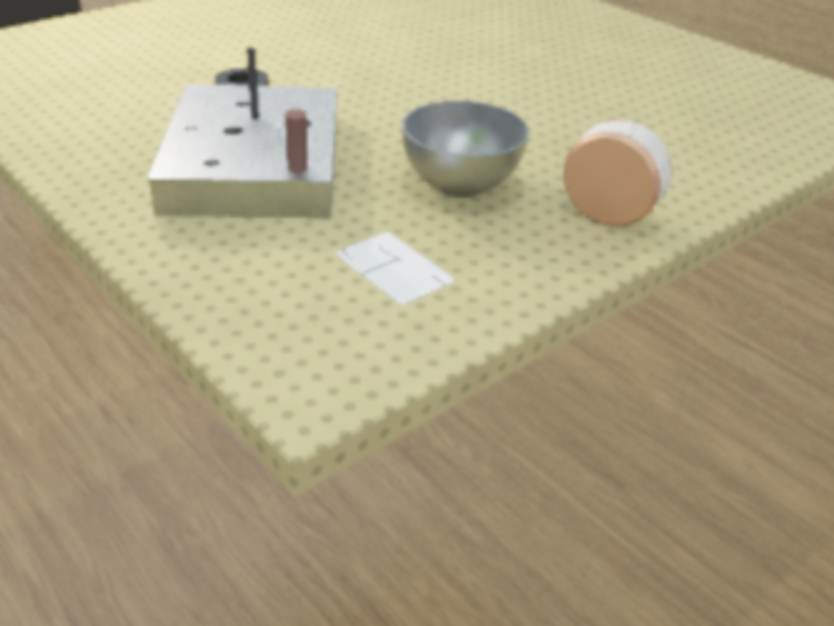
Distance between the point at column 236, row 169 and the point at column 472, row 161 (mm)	198 mm
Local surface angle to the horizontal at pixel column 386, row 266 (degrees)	0°
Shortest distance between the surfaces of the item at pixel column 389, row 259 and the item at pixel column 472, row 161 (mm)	65 mm
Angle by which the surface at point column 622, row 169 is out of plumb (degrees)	0°
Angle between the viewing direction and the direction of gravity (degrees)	53°
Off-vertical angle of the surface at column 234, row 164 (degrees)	90°
